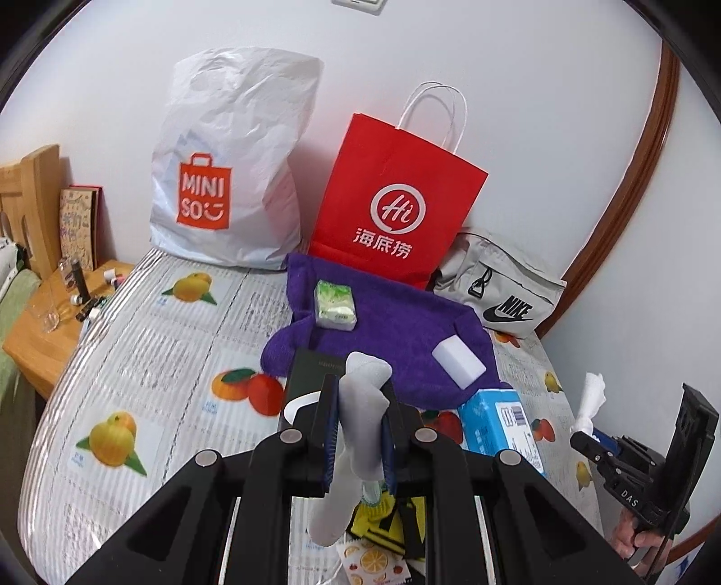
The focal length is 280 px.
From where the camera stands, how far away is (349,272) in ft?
1.486

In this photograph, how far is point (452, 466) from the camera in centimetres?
6.1

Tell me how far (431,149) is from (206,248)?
1.177 ft

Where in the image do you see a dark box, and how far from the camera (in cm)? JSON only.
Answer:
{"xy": [316, 374], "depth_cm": 25.9}

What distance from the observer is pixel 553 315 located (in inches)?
27.55

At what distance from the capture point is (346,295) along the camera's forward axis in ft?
1.372

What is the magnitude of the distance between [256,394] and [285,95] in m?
0.341

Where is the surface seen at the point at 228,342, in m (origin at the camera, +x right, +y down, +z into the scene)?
(-0.157, 0.037, 0.314)

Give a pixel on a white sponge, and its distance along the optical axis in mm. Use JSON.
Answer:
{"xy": [458, 362], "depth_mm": 393}

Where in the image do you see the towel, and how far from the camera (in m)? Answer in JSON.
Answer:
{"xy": [392, 333], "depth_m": 0.430}

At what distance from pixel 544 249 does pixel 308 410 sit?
29.66 inches

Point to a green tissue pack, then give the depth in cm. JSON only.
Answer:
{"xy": [336, 306], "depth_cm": 38.8}

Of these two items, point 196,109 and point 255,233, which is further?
point 255,233

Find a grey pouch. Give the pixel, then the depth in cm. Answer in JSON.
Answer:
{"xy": [500, 288], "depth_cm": 49.4}

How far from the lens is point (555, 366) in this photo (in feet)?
2.210

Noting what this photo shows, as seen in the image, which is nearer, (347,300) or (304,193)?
(347,300)

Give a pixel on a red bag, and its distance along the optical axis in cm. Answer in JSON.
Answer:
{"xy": [392, 203], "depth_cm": 39.7}

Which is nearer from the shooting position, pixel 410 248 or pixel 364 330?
pixel 364 330

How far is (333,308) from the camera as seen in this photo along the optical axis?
1.258ft

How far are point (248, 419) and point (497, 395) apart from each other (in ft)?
1.028

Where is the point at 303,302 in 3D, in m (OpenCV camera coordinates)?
(-0.070, -0.013, 0.368)

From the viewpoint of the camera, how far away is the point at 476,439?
0.312 m

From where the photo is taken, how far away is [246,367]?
0.986ft
